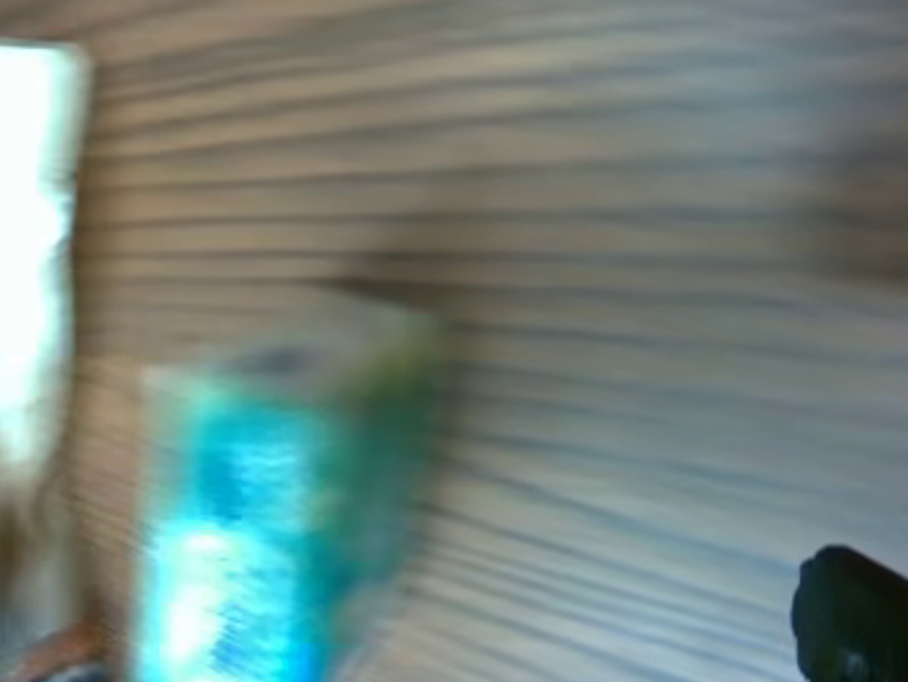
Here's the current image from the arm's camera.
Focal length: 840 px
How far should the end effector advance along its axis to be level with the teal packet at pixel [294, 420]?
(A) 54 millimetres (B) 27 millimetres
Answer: B
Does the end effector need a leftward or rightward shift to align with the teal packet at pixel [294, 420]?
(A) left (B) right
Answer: A
